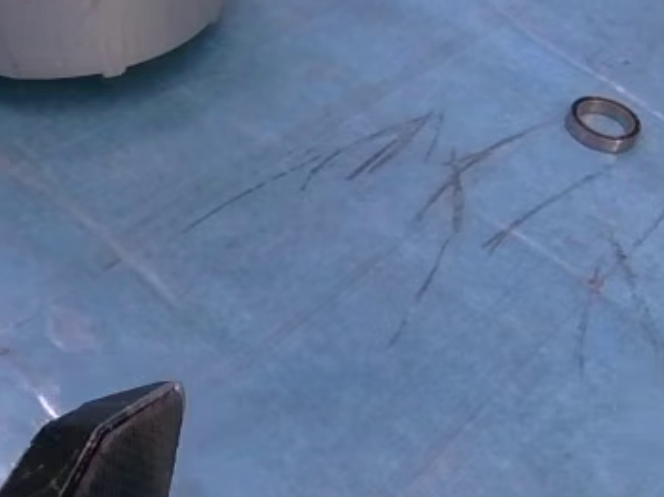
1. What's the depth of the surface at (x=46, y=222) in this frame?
168 mm.
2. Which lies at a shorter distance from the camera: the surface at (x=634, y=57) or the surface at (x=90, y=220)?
The surface at (x=90, y=220).
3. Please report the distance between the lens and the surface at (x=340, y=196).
182 mm.
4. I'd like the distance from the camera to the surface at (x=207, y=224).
172 mm.
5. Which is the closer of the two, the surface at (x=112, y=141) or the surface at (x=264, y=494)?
The surface at (x=264, y=494).
